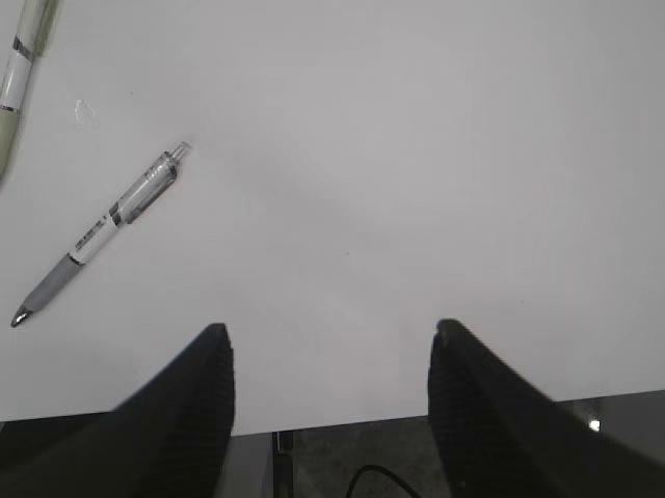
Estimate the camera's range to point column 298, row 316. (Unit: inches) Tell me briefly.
I'd estimate 13.1 inches.
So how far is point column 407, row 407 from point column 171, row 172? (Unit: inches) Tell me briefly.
I get 8.6 inches.
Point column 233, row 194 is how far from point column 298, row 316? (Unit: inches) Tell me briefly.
It's about 3.5 inches.
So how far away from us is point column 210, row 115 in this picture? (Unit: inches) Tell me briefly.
Depth: 12.5 inches.
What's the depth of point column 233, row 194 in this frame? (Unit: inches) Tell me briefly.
The camera is 12.7 inches from point column 233, row 194.
